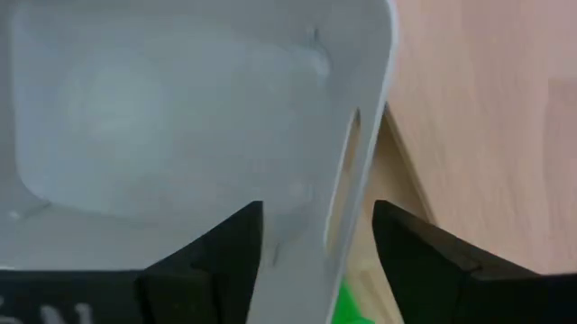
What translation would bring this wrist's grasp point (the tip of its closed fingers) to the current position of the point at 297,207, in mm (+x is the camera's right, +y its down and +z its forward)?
(-6, 8, 64)

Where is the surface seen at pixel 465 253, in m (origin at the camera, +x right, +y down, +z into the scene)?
(0.040, 0.020, 0.065)

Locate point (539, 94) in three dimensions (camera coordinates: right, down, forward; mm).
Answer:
(99, -27, 114)

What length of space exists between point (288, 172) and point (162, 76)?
90mm

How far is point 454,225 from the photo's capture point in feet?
0.426

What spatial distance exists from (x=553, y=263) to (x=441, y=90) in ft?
0.306

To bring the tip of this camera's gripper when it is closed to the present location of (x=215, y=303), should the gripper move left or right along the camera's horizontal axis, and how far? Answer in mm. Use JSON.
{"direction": "left", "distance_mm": 26}

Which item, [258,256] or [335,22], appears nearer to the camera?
[258,256]

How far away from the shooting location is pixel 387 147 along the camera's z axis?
16.2 cm

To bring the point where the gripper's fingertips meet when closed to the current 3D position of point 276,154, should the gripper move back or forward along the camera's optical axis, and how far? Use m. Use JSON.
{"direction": "forward", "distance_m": 0.059}

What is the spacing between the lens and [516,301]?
4.6 cm

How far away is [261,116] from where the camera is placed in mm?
165

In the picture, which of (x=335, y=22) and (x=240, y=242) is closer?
(x=240, y=242)

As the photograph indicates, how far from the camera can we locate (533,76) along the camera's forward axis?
4.43 inches

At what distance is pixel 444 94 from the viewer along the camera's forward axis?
11.5 centimetres

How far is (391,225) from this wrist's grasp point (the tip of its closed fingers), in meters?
0.029

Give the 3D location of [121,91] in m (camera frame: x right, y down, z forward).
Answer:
(-0.097, -0.041, 0.167)

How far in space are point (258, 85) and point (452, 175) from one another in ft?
0.349

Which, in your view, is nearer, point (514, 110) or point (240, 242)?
point (240, 242)

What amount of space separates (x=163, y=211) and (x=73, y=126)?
0.073 m

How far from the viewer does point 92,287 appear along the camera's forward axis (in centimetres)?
3.5

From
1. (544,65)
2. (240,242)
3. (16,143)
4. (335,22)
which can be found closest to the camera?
(240,242)

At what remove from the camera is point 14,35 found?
6.44 inches

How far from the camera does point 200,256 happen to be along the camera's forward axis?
0.064 metres

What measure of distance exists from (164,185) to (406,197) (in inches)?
5.72

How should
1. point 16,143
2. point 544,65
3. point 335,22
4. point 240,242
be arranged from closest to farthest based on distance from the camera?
1. point 240,242
2. point 544,65
3. point 335,22
4. point 16,143
